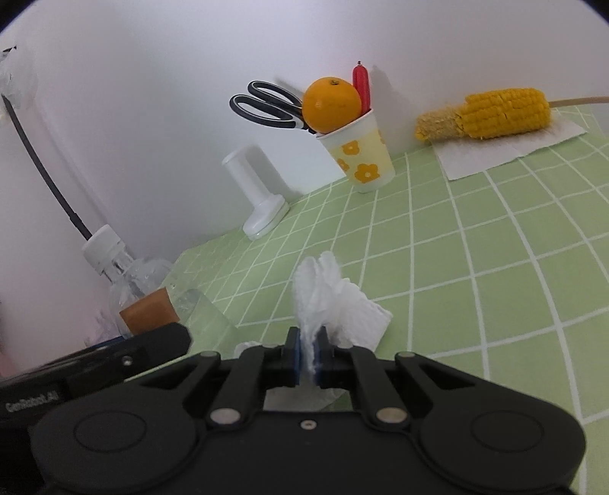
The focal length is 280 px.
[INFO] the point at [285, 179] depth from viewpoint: 416 mm.
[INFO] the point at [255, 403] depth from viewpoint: 62 mm.
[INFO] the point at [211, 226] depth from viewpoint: 521 mm.
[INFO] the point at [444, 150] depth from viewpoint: 272 mm.
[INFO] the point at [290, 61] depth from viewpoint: 291 mm.
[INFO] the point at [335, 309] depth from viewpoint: 129 mm.
